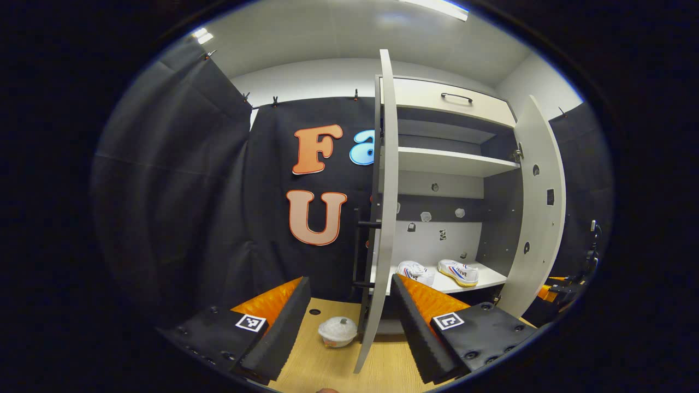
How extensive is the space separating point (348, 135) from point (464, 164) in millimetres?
633

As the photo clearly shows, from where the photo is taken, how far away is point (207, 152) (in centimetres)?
62.8

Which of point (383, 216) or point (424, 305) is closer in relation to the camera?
point (424, 305)

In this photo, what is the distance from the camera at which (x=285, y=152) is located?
936 millimetres

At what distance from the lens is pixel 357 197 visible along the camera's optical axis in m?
0.863

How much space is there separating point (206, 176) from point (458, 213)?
47.50 inches

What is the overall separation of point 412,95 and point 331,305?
1.121m

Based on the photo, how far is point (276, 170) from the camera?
937 mm

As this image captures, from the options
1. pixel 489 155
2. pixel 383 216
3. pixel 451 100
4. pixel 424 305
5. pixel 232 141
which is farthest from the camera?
pixel 232 141

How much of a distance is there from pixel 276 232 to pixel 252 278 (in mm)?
359

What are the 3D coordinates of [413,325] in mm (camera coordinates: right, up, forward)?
(36, -81, 68)

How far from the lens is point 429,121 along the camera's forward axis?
53.8cm

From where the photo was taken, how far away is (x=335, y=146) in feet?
2.987

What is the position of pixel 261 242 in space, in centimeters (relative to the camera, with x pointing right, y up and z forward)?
(-49.7, -28.2, 87.3)

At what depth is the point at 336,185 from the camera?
882 mm

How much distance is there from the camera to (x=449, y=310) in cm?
7.2

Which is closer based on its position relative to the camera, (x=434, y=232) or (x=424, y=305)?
(x=424, y=305)

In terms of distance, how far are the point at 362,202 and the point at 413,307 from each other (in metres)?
0.777

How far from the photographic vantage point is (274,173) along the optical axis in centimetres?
93.3

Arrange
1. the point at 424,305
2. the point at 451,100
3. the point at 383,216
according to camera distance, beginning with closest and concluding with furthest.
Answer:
the point at 424,305
the point at 383,216
the point at 451,100

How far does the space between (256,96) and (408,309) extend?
1.599 meters

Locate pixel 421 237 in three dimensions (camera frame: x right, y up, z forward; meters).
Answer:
(0.316, -0.191, 0.702)

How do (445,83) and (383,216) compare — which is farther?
(445,83)
